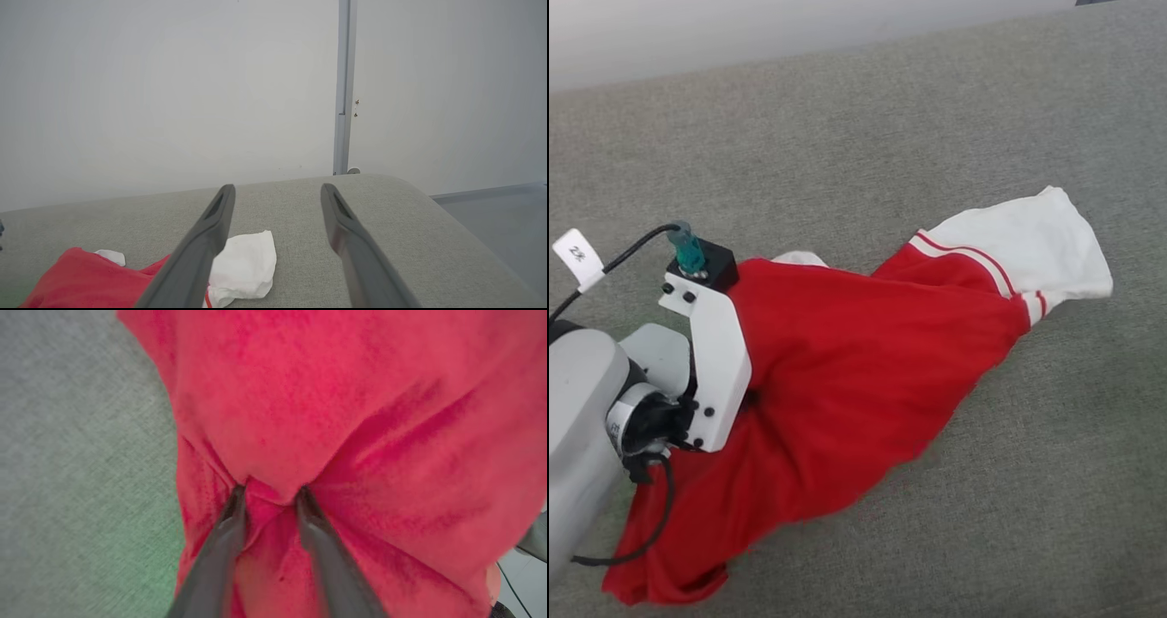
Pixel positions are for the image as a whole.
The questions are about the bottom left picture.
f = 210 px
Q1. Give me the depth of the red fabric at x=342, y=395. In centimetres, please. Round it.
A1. ~8 centimetres

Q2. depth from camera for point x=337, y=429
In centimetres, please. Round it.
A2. ~8 centimetres

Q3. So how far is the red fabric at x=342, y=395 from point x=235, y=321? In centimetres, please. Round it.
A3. ~5 centimetres

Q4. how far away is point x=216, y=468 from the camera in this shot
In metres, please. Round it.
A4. ~0.08 metres

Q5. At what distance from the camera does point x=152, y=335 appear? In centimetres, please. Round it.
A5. ~7 centimetres

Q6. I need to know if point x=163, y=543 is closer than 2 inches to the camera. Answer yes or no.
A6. no

